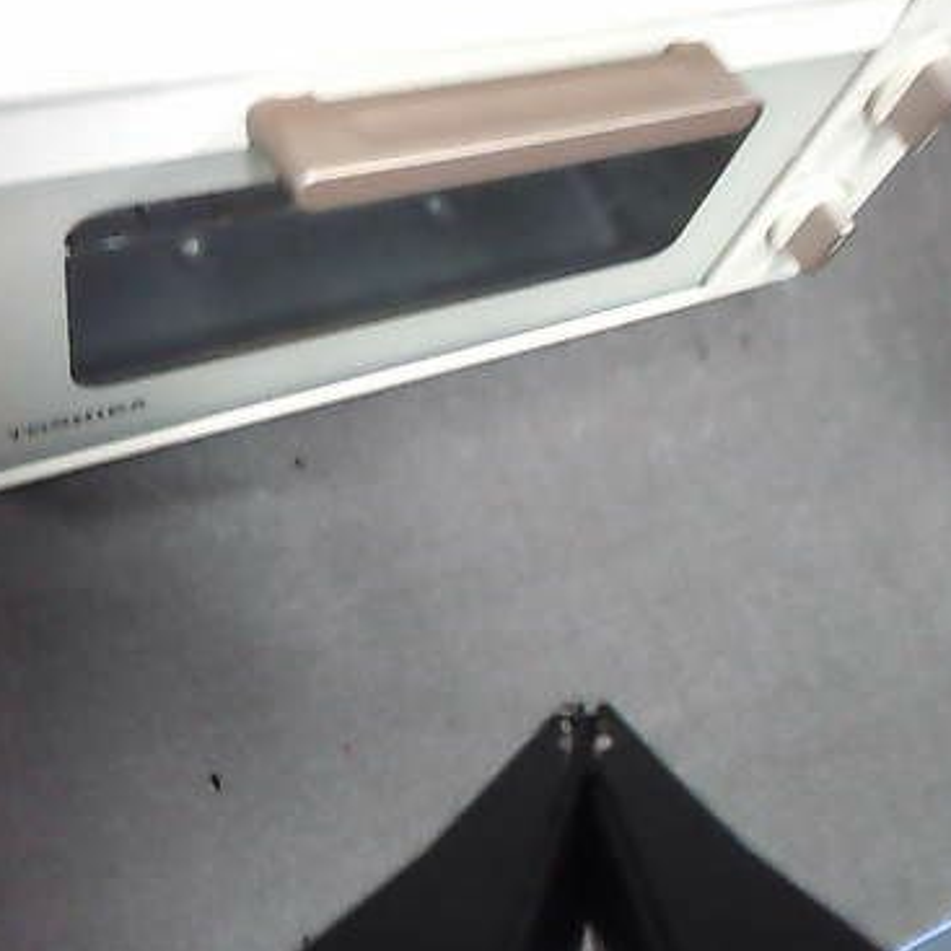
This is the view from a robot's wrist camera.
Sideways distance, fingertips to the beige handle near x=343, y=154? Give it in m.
0.055 m left
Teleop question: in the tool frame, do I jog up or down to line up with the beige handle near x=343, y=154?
Up
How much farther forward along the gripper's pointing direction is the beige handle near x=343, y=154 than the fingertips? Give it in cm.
Roughly 17.2 cm
